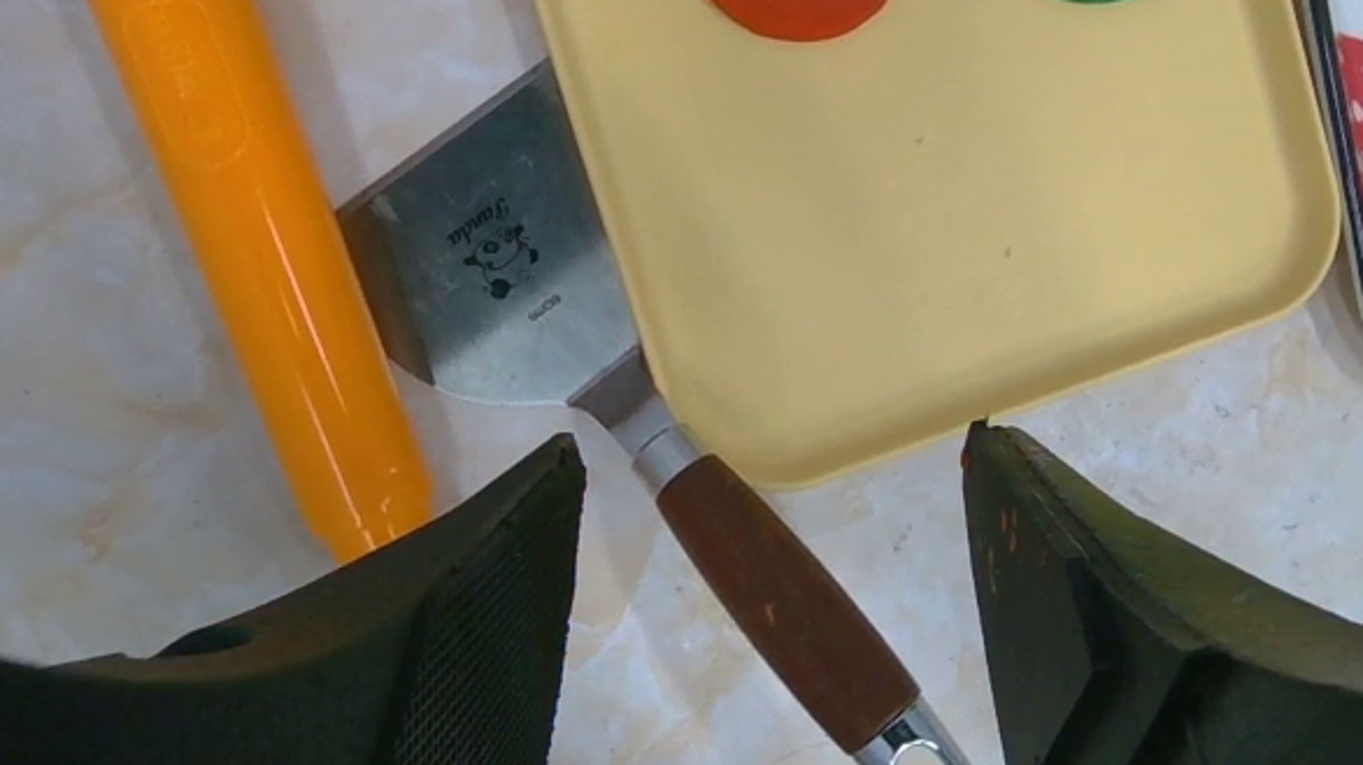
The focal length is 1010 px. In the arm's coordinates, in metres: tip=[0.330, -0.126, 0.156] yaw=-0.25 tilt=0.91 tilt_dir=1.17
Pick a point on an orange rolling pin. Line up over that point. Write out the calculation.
Orange rolling pin: at (238, 161)
Where the gripper would land: (697, 406)
Gap right in the image ≈ -0.109 m
Gap up in the image ≈ 0.059 m
Image right, in the arm's axes = (cos(yaw), sin(yaw)) = (cos(-0.25), sin(-0.25)) = (0.969, -0.247)
Image up, in the arm's axes = (-sin(yaw), cos(yaw)) = (0.247, 0.969)
Move = gap right * image right + gap up * image up = -0.109 * (0.969, -0.247) + 0.059 * (0.247, 0.969) = (-0.091, 0.084) m
Target = tip + move = (0.330, -0.126) + (-0.091, 0.084) = (0.239, -0.042) m
Distance to move = sqrt((-0.091)^2 + 0.084^2) = 0.124 m
Already lined up (within 0.02 m)? 0.124 >= 0.02, so no
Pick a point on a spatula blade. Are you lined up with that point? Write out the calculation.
Spatula blade: at (494, 263)
Where the gripper would land: (697, 406)
Gap right in the image ≈ -0.054 m
Gap up in the image ≈ 0.039 m
Image right, in the arm's axes = (cos(yaw), sin(yaw)) = (cos(-0.25), sin(-0.25)) = (0.969, -0.247)
Image up, in the arm's axes = (-sin(yaw), cos(yaw)) = (0.247, 0.969)
Move = gap right * image right + gap up * image up = -0.054 * (0.969, -0.247) + 0.039 * (0.247, 0.969) = (-0.043, 0.051) m
Target = tip + move = (0.330, -0.126) + (-0.043, 0.051) = (0.287, -0.075) m
Distance to move = sqrt((-0.043)^2 + 0.051^2) = 0.067 m
Lined up (within 0.02 m)? 0.067 >= 0.02, so no
